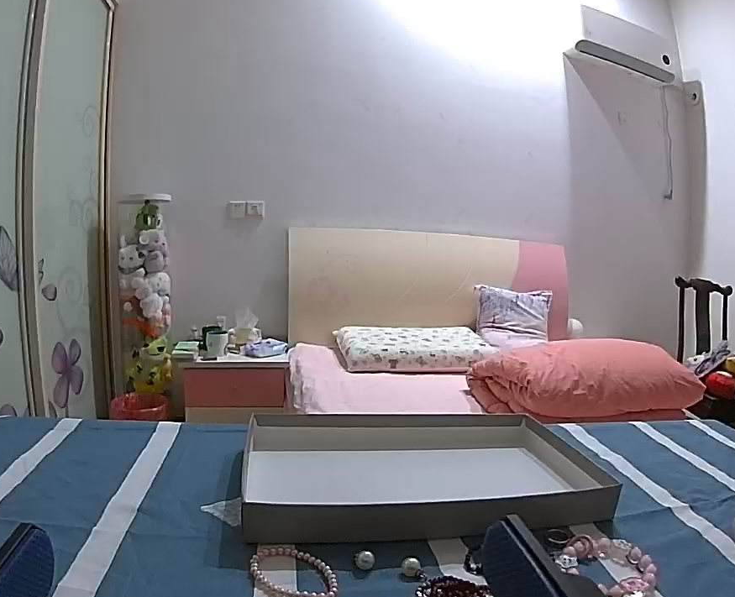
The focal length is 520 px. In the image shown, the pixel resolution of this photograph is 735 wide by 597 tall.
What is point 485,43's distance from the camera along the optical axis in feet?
8.365

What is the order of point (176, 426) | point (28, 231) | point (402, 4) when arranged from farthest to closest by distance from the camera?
point (402, 4)
point (28, 231)
point (176, 426)

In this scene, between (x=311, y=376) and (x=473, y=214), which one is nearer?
(x=311, y=376)

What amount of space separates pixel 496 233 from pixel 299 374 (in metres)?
1.306

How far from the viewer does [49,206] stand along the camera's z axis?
1.572 m

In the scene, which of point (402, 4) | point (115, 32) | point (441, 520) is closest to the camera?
point (441, 520)

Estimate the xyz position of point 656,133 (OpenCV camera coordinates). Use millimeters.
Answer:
(1875, -1093, 2827)

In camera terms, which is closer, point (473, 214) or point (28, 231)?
point (28, 231)

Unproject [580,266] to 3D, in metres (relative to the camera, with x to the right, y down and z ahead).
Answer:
(1.200, -0.208, 2.746)

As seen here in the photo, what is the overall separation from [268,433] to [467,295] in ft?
6.889

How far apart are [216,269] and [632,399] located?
1.835m

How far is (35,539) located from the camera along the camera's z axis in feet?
0.268

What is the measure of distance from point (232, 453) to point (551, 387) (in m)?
1.091

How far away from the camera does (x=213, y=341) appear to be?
2164 mm

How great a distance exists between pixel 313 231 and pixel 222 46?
104.6 cm

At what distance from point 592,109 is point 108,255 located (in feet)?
8.996

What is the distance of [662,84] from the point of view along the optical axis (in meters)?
2.820

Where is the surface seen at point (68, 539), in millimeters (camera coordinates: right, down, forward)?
(-213, 172, 299)

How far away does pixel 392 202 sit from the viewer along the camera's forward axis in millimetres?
2510

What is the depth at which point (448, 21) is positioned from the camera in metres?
2.499

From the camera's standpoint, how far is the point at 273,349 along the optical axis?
2.221 m

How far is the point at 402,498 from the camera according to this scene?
16.72 inches
